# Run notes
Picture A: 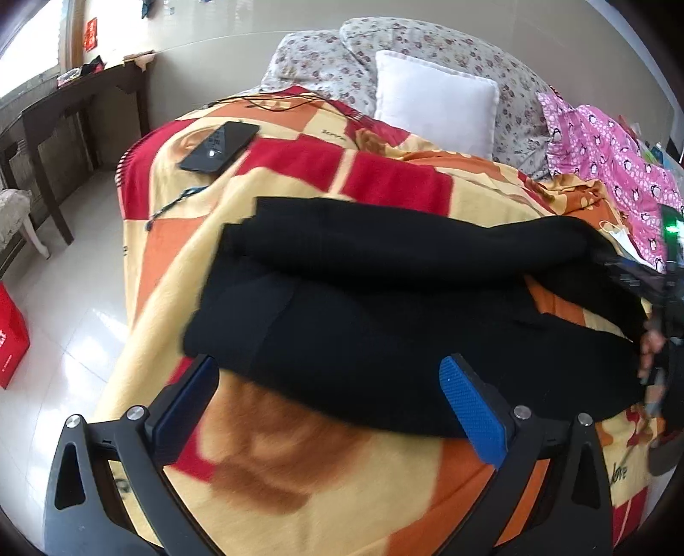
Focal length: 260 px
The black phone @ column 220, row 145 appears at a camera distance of 0.36 metres.
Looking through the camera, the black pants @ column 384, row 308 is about 0.17 metres away.
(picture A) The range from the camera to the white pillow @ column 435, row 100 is 0.57 metres.
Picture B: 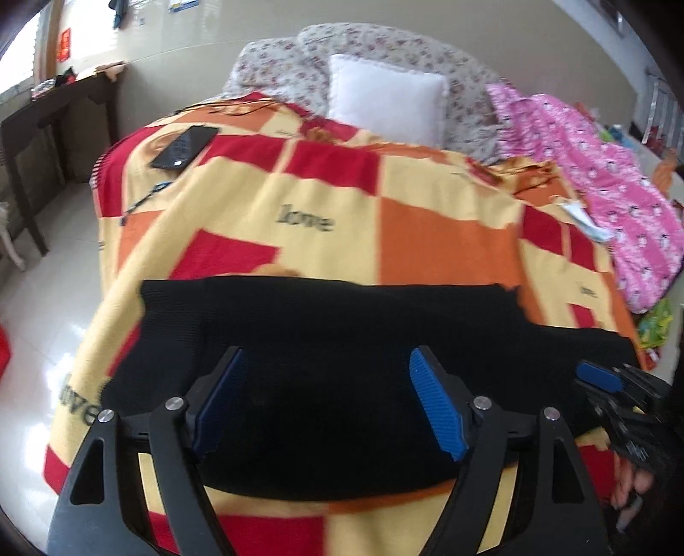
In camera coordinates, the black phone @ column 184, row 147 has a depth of 0.38 metres.
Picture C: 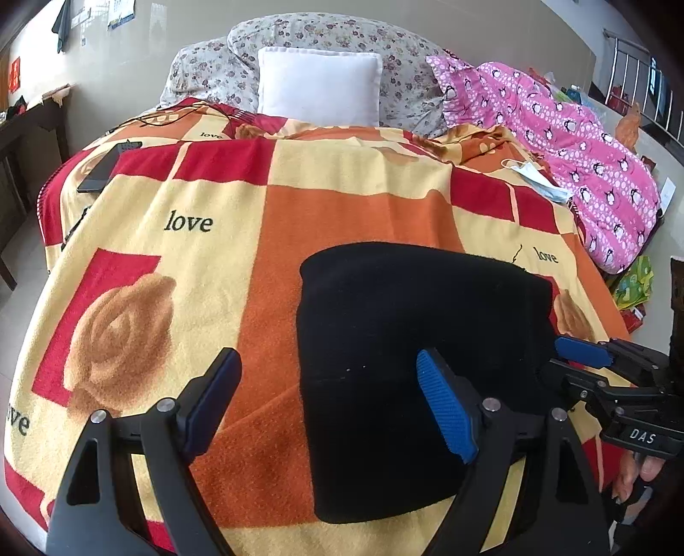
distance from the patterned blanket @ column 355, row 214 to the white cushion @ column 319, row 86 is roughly 0.62 metres
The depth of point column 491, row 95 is 0.74 metres.
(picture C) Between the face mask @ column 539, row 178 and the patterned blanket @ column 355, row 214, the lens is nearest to the patterned blanket.
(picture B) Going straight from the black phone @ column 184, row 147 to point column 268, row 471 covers 0.50 metres.
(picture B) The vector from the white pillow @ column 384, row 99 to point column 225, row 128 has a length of 0.48 metres.
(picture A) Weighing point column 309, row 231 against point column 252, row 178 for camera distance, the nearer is point column 309, row 231.
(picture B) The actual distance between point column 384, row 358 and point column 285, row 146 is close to 0.28 metres.
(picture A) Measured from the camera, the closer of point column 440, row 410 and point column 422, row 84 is point column 440, row 410.
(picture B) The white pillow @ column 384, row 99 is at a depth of 0.65 metres.
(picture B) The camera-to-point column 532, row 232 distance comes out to 0.31 metres.
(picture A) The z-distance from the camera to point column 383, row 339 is 0.15 metres.
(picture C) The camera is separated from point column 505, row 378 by 0.13 metres.
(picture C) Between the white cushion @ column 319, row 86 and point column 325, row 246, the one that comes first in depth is point column 325, row 246.
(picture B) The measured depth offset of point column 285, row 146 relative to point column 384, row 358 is 0.15 metres.
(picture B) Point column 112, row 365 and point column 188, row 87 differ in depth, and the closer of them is point column 112, row 365.
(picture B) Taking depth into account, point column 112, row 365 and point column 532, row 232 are 0.52 metres apart.
